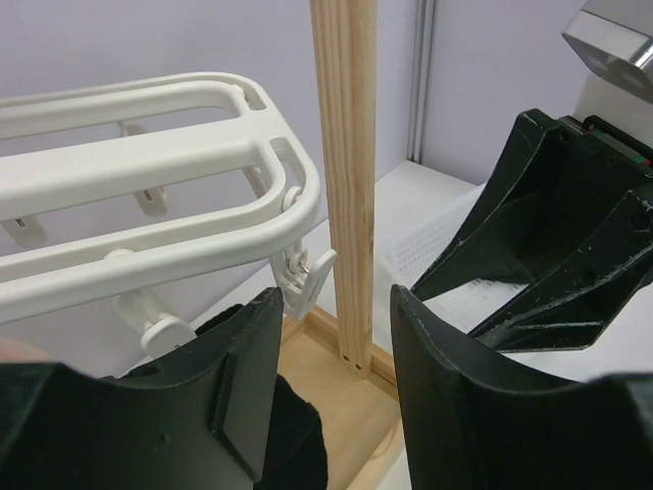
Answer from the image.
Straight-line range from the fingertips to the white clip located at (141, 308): 0.07 m.
